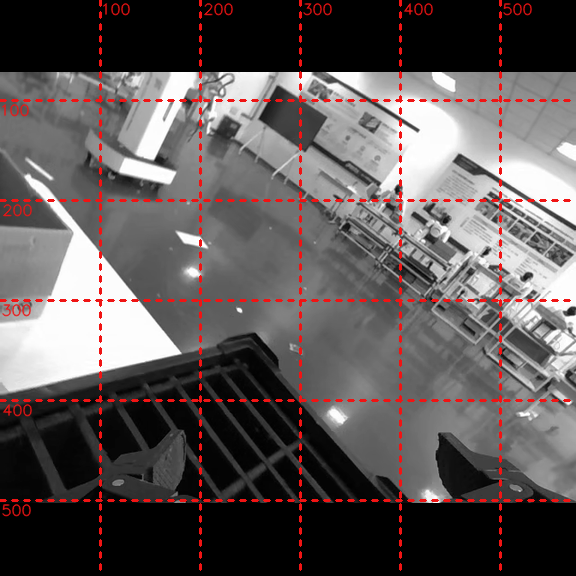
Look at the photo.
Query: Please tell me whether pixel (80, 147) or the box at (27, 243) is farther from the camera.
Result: Pixel (80, 147).
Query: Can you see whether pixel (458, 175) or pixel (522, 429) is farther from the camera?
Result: Pixel (458, 175).
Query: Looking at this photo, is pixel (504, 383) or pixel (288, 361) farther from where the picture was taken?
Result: Pixel (504, 383).
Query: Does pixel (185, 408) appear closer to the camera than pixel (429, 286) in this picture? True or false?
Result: True.
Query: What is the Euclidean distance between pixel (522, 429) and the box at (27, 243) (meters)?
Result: About 4.68m.
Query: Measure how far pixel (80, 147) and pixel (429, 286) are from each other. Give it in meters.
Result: About 5.54m.
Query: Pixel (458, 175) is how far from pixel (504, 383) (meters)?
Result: About 3.89m.
